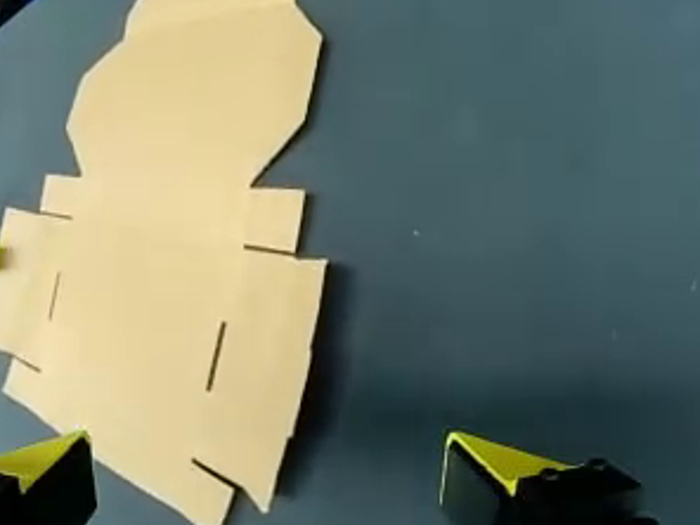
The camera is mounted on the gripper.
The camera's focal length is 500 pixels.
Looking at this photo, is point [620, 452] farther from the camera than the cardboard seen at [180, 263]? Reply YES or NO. NO
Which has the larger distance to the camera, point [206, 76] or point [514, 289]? Point [206, 76]
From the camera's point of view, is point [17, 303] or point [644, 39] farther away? Point [17, 303]
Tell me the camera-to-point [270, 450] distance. 268 millimeters
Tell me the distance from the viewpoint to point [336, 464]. 253 millimeters
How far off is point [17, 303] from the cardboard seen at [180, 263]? 223 millimeters
